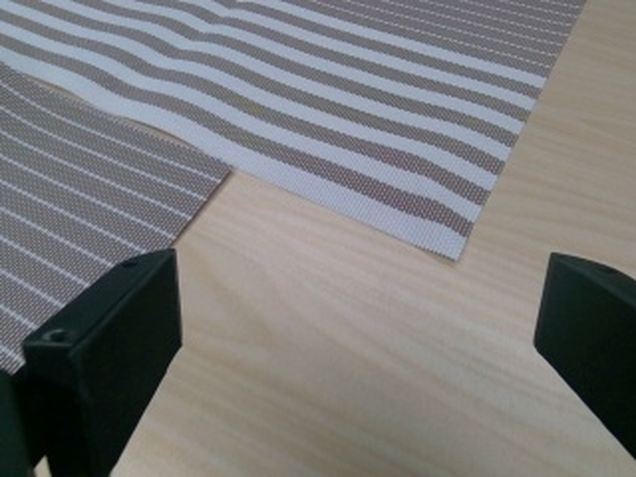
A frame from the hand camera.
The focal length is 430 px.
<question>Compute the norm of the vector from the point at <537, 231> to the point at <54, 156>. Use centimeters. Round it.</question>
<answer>25 centimeters.</answer>
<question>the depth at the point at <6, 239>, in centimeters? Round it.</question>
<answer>21 centimeters.</answer>
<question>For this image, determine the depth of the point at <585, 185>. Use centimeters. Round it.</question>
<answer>21 centimeters.</answer>
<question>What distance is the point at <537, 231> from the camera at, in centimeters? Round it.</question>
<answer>20 centimeters.</answer>
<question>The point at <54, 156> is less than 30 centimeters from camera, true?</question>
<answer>Yes.</answer>
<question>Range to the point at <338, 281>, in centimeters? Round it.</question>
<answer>19 centimeters.</answer>
